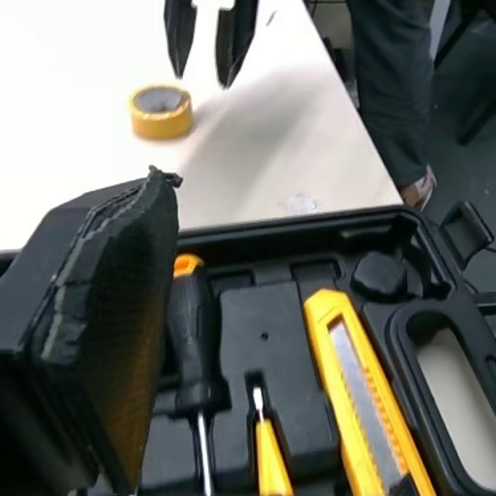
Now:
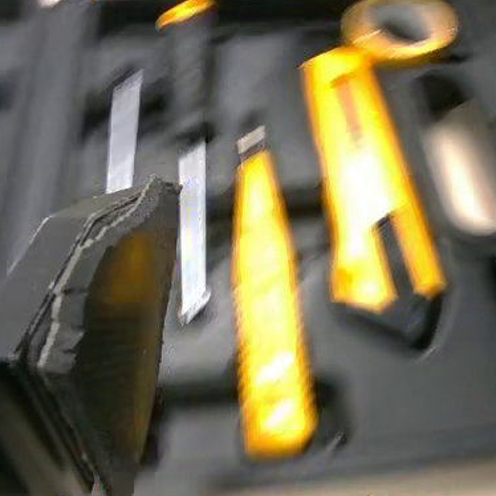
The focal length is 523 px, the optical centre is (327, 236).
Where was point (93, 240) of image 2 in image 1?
on the gripper
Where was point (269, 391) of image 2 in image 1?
out of view
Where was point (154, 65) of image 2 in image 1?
hidden
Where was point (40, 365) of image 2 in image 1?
on the gripper
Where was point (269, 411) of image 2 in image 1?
out of view
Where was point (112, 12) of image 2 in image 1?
hidden
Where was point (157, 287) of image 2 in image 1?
on the gripper
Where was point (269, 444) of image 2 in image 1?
out of view
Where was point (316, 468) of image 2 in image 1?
out of view
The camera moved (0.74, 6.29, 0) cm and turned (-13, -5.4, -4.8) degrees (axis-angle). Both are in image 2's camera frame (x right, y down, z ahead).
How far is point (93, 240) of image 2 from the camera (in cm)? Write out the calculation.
In image 1: it moves with the camera, so can't triangulate
Depth by eye ~ 6.6 cm
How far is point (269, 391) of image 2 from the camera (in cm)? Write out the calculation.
In image 1: out of view, so can't triangulate
Depth by eye ~ 17.1 cm
